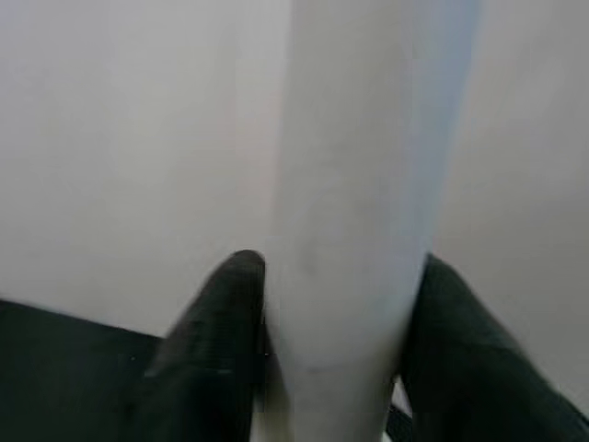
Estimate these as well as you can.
Query: Check which of the point at (193, 95) and the point at (360, 375) is farther from the camera. Answer in a sentence.
Result: Of the two, the point at (193, 95) and the point at (360, 375), the farther is the point at (193, 95).
Query: So how far away from us is the point at (198, 298) in this picture, in millimeters? A rough figure will do. Answer in a sentence.
Result: From the lens, the point at (198, 298) is about 73 mm away.
Query: Please compute the straight-line distance between the point at (193, 95) and the point at (360, 375). (in millimeters) A rough figure will do. Answer in a sentence.
Result: The distance from the point at (193, 95) to the point at (360, 375) is 342 mm.
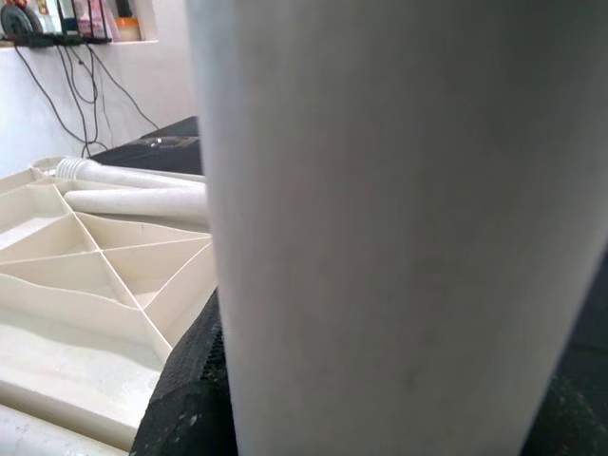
Query: Check which of the point at (82, 355) and the point at (285, 121) is farther from the camera. Answer in a sentence.
Result: Of the two, the point at (82, 355) and the point at (285, 121), the farther is the point at (82, 355).
Query: So how far away from us is the point at (199, 333) in this picture, in millimeters? A rough figure will do. Answer in a sentence.
Result: From the lens, the point at (199, 333) is about 68 mm away.
Query: Please compute the straight-line distance between the point at (233, 160) and the point at (285, 121). (in millimeters) A rough figure will do. Answer in a sentence.
Result: The distance from the point at (233, 160) to the point at (285, 121) is 9 mm.
